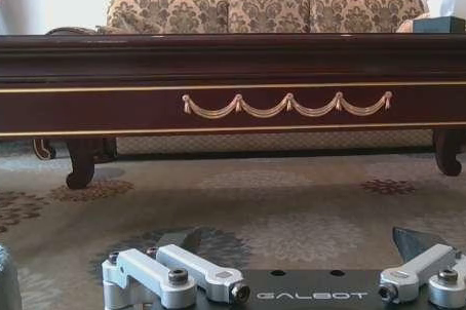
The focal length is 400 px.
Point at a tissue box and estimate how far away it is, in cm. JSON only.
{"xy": [441, 24], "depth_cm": 119.1}
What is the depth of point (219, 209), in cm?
129.0
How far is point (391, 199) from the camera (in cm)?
135.6
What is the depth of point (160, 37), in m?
0.799
